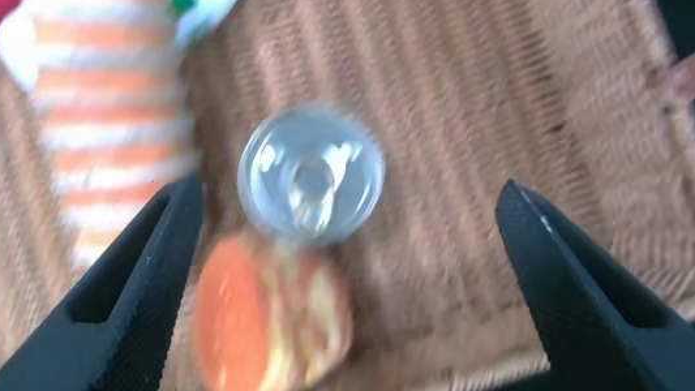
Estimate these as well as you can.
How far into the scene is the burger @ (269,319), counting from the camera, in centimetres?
approximately 16.5 centimetres
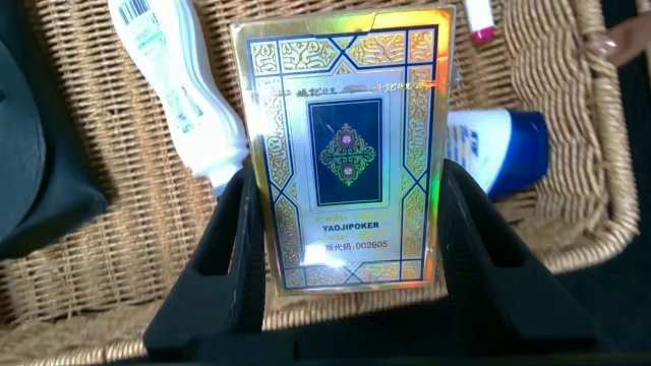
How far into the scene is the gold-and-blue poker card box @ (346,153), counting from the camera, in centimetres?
approximately 10.4 centimetres
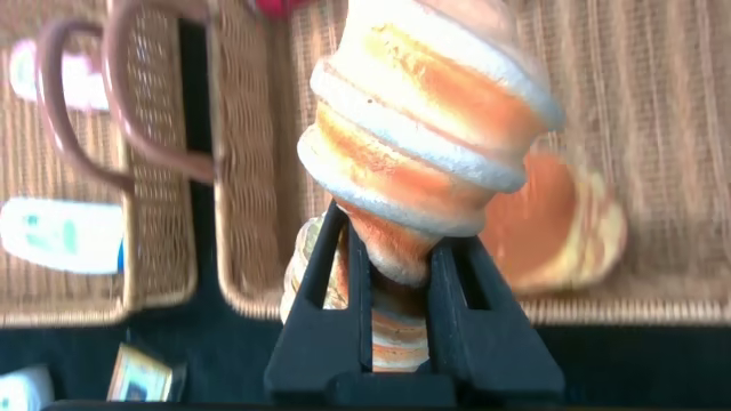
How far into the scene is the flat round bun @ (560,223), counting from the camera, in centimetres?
approximately 18.2 centimetres
